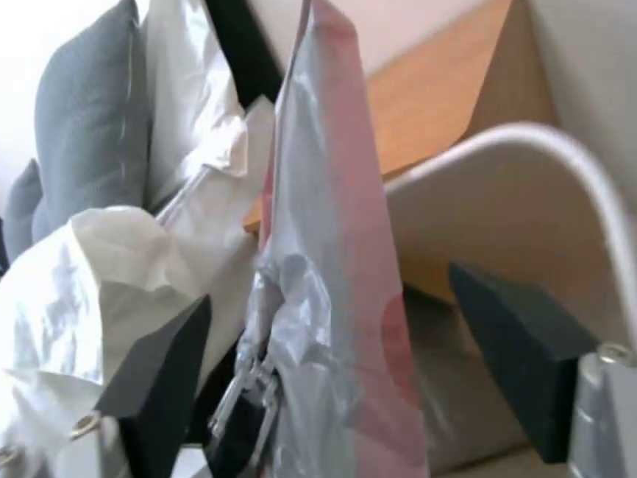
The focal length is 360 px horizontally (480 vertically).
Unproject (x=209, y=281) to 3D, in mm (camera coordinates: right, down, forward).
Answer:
(-188, 55, 610)

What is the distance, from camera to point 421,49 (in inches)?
24.03

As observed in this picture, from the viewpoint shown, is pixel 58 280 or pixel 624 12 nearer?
pixel 58 280

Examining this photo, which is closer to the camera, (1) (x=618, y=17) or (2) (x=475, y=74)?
(2) (x=475, y=74)

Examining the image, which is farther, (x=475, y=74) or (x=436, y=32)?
(x=436, y=32)

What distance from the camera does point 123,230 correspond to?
1.507 ft

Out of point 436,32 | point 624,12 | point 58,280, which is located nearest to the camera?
point 58,280

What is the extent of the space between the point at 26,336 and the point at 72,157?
33.4 centimetres

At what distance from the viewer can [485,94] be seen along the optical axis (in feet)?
1.278

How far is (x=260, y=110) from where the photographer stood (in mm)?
799

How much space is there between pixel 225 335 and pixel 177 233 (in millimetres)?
153

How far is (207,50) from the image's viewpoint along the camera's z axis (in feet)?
2.368

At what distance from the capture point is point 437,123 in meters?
0.389

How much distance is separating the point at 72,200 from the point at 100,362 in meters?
0.361

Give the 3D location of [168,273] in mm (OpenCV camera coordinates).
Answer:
(-208, 36, 491)

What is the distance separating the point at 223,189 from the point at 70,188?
0.940 ft

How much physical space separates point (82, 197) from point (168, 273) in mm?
293

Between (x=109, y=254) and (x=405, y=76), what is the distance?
466 millimetres

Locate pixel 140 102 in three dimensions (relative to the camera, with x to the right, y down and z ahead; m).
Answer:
(-0.348, -0.199, 0.686)

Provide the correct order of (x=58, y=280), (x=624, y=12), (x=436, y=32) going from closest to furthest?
(x=58, y=280) → (x=624, y=12) → (x=436, y=32)

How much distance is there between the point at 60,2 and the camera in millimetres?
867

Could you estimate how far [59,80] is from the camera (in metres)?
0.660

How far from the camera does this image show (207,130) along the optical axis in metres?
0.717
